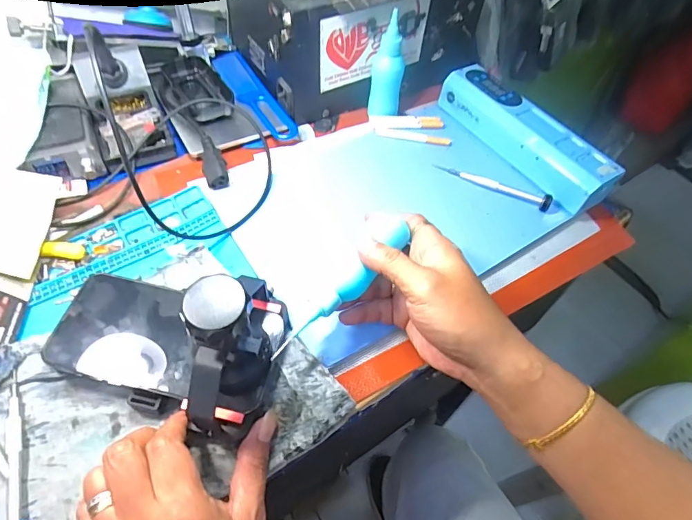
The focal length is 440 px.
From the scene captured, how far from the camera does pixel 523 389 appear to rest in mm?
295

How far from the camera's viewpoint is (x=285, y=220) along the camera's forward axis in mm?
427

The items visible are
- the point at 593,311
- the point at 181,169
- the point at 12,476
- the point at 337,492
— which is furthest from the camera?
the point at 593,311

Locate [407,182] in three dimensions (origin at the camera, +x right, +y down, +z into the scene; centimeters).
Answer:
(6.4, -8.1, 46.4)

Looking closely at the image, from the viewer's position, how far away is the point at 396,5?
0.445 metres

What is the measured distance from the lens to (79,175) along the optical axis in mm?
436

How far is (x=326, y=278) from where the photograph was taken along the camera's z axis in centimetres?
39.2

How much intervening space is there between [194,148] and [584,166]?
39.3cm

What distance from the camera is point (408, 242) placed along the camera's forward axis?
0.350 metres

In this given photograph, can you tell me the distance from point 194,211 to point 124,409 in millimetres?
187

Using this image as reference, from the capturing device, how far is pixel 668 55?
120.7 cm

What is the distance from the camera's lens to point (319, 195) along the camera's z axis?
1.459 ft

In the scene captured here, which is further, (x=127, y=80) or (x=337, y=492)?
(x=337, y=492)

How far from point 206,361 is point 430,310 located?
0.479 feet

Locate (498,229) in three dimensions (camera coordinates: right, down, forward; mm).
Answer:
(148, -30, 435)

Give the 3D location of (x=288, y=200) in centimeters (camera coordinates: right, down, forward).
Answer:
(-5.8, -6.0, 43.9)

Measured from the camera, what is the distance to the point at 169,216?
0.416m

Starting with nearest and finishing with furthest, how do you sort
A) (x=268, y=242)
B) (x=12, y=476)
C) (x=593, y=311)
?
1. (x=12, y=476)
2. (x=268, y=242)
3. (x=593, y=311)

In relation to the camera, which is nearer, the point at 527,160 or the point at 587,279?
the point at 527,160

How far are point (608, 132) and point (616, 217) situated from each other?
1.302 meters

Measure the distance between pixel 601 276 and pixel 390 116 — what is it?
1.186 meters

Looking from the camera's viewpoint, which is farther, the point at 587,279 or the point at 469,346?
the point at 587,279

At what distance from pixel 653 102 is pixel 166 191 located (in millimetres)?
1513
